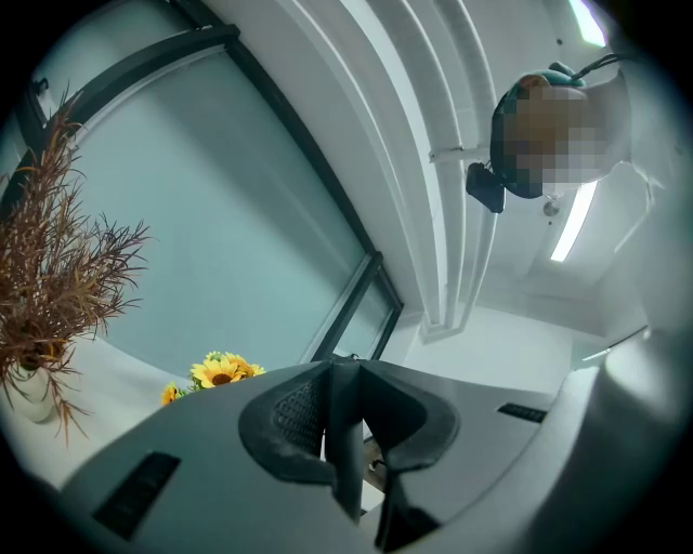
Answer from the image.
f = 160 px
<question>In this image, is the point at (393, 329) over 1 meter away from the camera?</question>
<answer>yes</answer>
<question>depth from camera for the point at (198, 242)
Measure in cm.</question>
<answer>49.0 centimeters</answer>
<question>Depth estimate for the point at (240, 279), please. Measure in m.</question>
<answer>0.641 meters</answer>
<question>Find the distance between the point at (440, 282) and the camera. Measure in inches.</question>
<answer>63.0 inches</answer>
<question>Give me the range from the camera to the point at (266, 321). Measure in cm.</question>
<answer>76.4 centimeters</answer>
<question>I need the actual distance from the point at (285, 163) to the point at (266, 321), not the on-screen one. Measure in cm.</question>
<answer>79.6 centimeters</answer>
